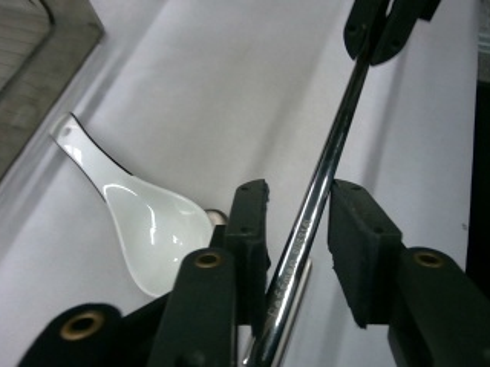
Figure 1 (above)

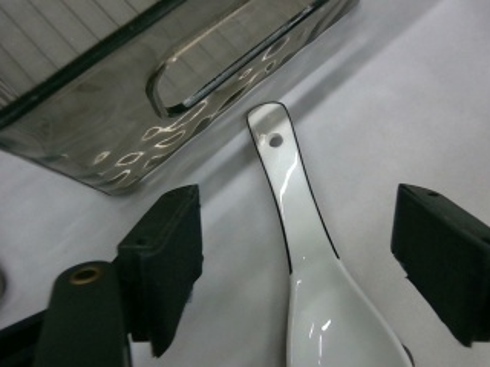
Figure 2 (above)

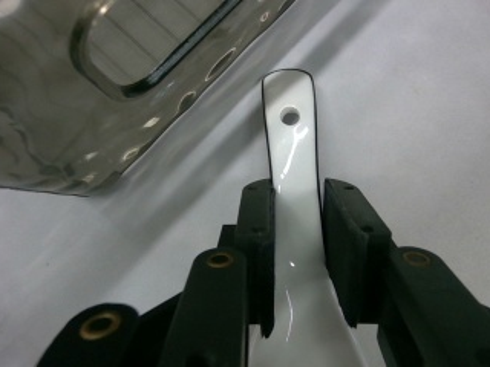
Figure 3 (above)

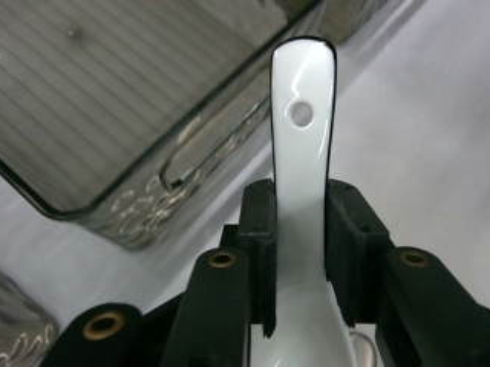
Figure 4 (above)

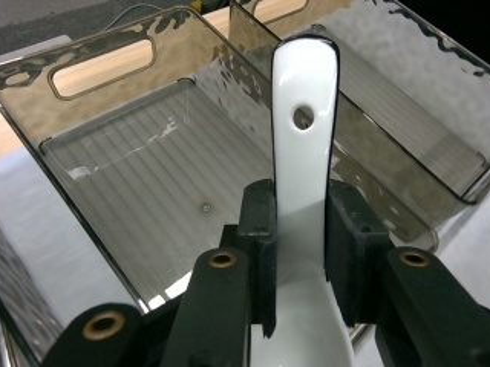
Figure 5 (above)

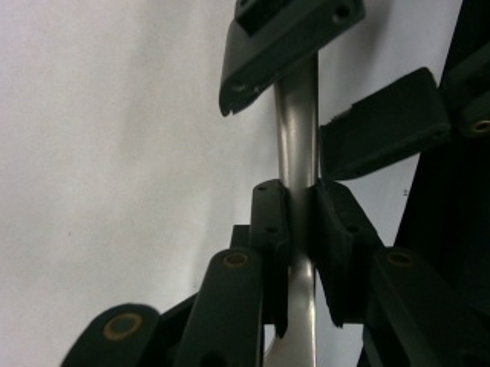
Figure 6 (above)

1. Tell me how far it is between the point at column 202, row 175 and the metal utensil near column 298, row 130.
approx. 65 millimetres
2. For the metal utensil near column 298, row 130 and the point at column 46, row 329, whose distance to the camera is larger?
the point at column 46, row 329
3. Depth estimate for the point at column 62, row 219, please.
approx. 141 millimetres
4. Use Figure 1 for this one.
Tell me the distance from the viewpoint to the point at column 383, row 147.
approx. 177 millimetres
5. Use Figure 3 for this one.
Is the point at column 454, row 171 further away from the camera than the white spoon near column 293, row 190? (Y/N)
Y
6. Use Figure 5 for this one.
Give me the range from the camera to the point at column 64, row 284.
approx. 230 millimetres
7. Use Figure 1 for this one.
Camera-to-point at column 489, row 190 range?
approx. 212 millimetres
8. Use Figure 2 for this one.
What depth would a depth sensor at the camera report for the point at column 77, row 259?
approx. 128 millimetres
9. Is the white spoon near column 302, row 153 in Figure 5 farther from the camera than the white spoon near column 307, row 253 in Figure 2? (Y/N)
N
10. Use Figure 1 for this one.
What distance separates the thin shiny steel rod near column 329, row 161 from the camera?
approx. 99 millimetres
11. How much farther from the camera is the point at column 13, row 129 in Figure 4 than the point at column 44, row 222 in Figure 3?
81 millimetres
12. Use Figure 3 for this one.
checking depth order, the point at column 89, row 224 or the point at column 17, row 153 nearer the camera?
the point at column 17, row 153
